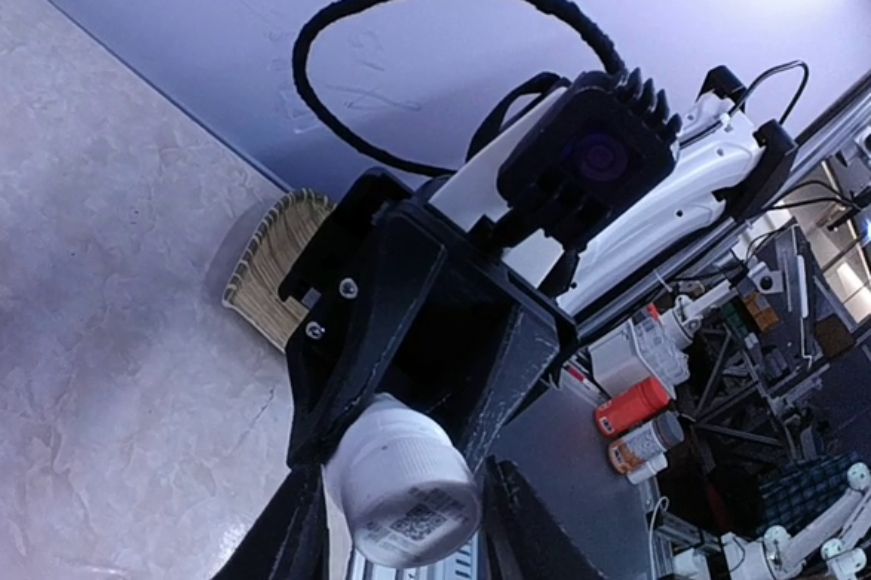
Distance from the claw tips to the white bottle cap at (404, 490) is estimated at 1.0 cm.
